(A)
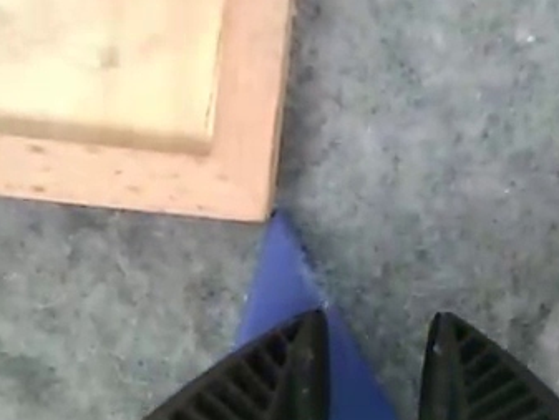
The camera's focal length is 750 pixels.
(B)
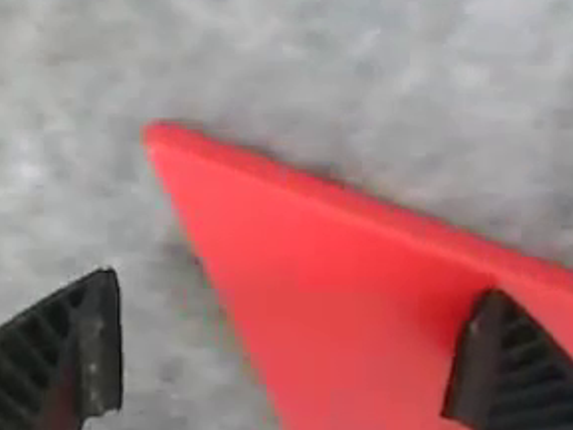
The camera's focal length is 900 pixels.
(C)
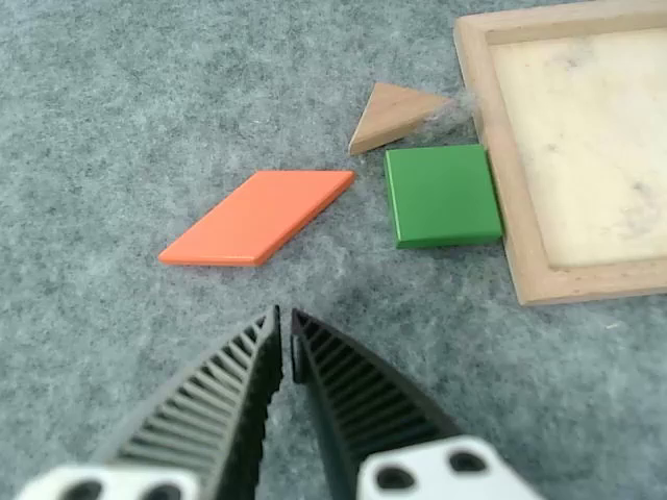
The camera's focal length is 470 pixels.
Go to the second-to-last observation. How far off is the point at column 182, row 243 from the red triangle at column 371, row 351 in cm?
Approx. 3.2 cm.
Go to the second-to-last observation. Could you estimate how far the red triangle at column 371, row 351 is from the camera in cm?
Approx. 13.8 cm.
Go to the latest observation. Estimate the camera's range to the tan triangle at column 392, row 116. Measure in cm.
Approx. 17.3 cm.
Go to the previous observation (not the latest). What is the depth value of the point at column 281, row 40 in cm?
Approx. 12.0 cm.
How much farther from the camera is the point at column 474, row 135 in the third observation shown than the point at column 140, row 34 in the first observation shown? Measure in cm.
3.8 cm.
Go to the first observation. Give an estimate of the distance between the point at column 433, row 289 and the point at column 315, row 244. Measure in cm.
Approx. 2.3 cm.
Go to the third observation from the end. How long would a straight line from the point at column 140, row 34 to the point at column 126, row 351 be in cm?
Approx. 5.5 cm.
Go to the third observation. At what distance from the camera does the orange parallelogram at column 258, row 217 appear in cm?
Approx. 15.8 cm.
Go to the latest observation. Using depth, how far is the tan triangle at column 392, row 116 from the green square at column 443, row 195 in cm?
Approx. 3.8 cm.
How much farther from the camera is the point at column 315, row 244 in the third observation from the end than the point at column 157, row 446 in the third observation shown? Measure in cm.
5.4 cm.
